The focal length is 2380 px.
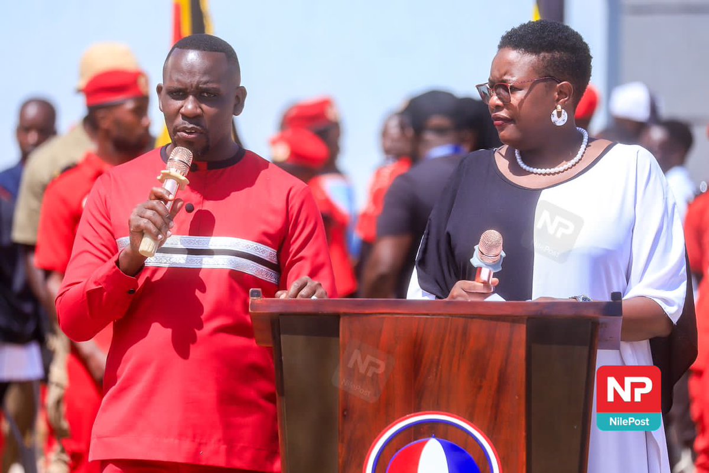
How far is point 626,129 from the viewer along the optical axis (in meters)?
15.9

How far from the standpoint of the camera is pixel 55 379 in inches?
430

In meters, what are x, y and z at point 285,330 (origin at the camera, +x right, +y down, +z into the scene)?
(-0.16, 0.22, 5.58)

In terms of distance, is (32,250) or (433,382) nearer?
(433,382)

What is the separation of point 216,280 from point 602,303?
67.9 inches

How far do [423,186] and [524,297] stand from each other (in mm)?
4364

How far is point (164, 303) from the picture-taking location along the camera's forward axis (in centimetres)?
663

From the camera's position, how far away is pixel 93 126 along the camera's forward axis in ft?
35.1

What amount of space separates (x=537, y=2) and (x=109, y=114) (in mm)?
2490

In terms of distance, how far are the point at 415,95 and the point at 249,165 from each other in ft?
17.1

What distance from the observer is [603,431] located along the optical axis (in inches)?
242

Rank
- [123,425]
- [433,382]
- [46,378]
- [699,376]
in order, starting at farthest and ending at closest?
[46,378], [699,376], [123,425], [433,382]

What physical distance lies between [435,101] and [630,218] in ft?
18.0

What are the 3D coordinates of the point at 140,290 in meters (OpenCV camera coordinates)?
(-0.60, 0.15, 6.70)

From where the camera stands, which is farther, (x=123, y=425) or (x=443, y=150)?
(x=443, y=150)

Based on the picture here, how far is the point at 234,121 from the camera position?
31.0 feet

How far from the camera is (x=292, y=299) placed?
556cm

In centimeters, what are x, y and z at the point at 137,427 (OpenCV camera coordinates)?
(-59, 52, 653)

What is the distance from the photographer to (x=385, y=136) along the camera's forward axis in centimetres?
1839

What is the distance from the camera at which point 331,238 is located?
13.6 metres

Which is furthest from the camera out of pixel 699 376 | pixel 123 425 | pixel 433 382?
pixel 699 376

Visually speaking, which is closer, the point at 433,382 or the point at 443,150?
the point at 433,382

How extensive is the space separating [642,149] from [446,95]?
17.3 feet
